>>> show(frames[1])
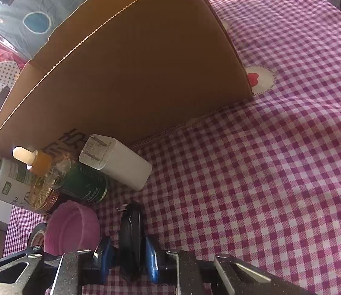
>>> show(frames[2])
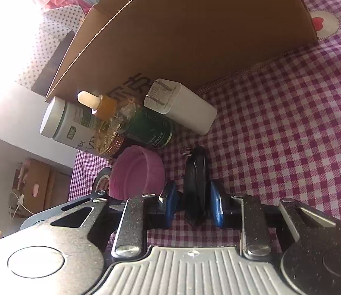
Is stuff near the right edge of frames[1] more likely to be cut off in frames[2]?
Yes.
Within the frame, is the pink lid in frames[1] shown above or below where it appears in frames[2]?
Below.
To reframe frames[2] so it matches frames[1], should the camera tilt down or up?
Up.
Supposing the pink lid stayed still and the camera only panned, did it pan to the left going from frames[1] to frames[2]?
Yes.
